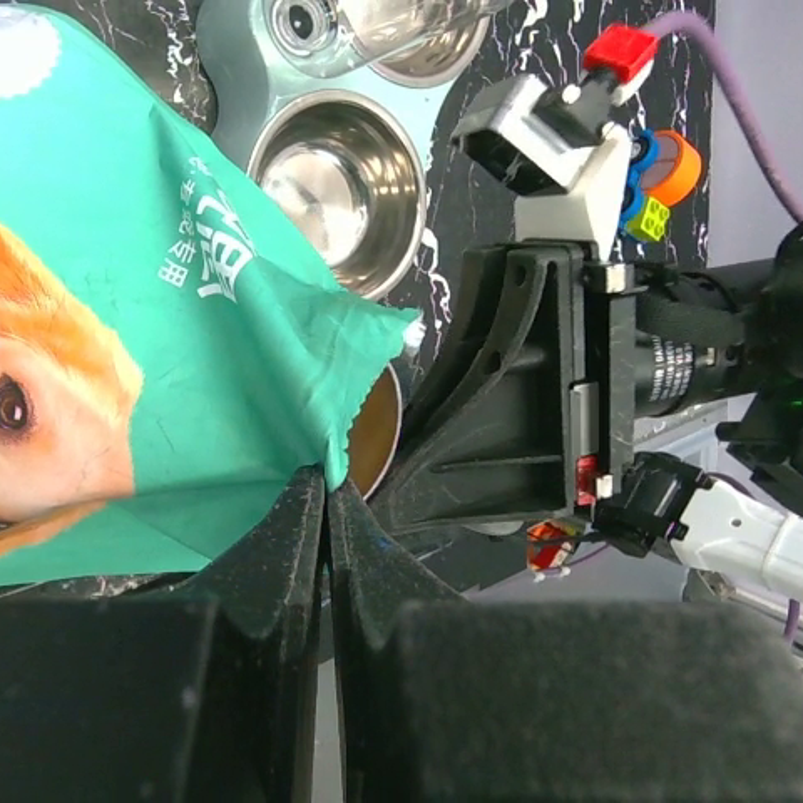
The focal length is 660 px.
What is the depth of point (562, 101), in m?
0.221
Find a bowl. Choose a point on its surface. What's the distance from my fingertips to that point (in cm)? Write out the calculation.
Where the fingertips would meet: at (325, 487), depth ~ 14.9 cm
Bowl: at (333, 159), depth ~ 44.1 cm
Ahead = object depth - fingertip depth = 44.1 - 14.9 = 29.2 cm
Right of the fingertips ~ 0.2 cm
Down from the fingertips ~ -18.5 cm
Straight-line distance = sqrt(ahead**2 + right**2 + down**2) = sqrt(29.2**2 + 0.2**2 + (-18.5)**2) = 34.6 cm
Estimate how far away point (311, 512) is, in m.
0.111
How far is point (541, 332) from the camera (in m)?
0.235
